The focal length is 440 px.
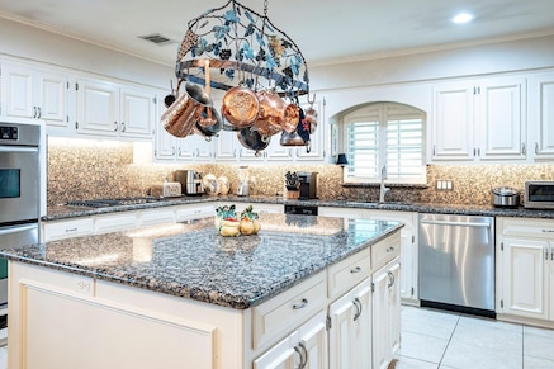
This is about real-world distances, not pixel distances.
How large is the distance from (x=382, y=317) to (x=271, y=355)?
4.44 feet

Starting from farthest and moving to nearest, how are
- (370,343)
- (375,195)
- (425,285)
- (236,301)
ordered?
(375,195)
(425,285)
(370,343)
(236,301)

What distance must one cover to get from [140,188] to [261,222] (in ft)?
8.91

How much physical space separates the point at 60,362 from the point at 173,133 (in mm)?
1119

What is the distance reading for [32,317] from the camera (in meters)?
1.94

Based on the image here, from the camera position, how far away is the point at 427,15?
12.3ft

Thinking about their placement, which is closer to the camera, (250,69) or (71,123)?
(250,69)

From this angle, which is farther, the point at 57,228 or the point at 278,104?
the point at 57,228

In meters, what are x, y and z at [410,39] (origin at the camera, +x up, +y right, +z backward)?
(1.41, 1.29, -4.43)

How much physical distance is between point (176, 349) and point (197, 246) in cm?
75

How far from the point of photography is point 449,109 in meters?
4.61

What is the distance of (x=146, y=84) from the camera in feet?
16.5

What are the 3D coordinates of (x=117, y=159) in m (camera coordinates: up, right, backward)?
(0.29, -1.86, -5.05)

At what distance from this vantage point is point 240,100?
2196mm

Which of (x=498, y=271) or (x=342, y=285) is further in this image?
(x=498, y=271)

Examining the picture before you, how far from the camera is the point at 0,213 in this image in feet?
10.3

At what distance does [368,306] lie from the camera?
245cm

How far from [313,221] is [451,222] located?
169 cm

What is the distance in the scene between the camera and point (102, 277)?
166 centimetres

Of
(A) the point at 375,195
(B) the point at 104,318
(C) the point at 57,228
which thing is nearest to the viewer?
(B) the point at 104,318

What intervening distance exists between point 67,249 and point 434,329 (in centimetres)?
305

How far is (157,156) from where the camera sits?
5230 mm

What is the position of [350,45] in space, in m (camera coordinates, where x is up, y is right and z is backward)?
(1.42, 0.74, -4.59)
